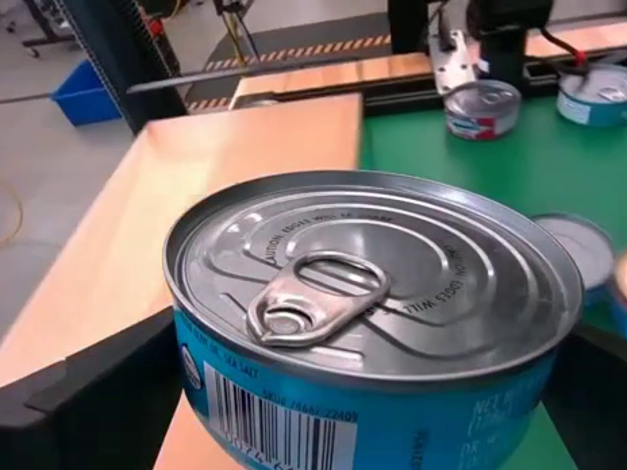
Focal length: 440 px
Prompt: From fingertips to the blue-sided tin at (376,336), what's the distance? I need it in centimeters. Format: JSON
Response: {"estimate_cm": 3.9}

